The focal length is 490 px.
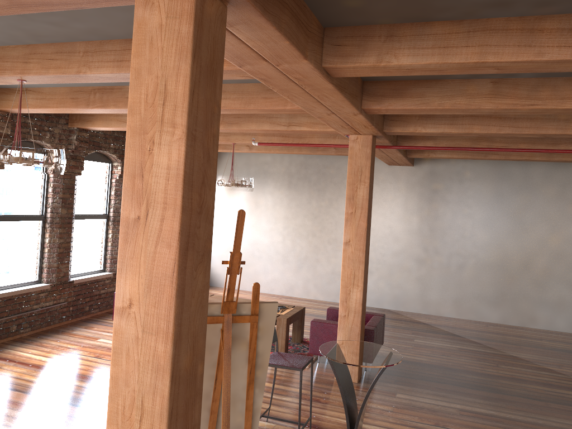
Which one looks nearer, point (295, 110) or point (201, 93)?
point (201, 93)

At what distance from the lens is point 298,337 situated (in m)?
7.62

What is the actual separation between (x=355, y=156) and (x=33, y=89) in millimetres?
4048

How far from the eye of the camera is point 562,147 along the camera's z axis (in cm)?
677

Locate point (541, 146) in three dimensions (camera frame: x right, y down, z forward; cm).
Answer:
(354, -63, 685)

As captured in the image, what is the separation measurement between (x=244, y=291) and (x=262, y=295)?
0.59 m

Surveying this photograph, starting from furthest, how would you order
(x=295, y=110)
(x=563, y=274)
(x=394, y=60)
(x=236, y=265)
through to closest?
(x=563, y=274) → (x=295, y=110) → (x=394, y=60) → (x=236, y=265)

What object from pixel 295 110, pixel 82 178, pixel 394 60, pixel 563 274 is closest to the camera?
pixel 394 60

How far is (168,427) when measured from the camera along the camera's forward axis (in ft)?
6.49

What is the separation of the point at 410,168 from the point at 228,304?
27.0 feet

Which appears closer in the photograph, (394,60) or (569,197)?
(394,60)

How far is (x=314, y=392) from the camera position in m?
5.72

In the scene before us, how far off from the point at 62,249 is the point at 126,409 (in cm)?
643

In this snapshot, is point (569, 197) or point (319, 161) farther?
point (319, 161)

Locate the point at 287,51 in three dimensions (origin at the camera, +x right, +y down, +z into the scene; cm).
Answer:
(1, -82, 291)

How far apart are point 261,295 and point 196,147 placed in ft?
31.3

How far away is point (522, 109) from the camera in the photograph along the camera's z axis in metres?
4.32

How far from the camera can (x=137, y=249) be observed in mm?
2043

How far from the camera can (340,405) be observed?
5420 millimetres

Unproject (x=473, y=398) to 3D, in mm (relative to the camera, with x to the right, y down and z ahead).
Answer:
(2225, 2449, 5857)

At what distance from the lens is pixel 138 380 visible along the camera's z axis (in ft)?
6.62

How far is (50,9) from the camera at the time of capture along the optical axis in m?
2.57

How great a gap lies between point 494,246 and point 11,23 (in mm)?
9162
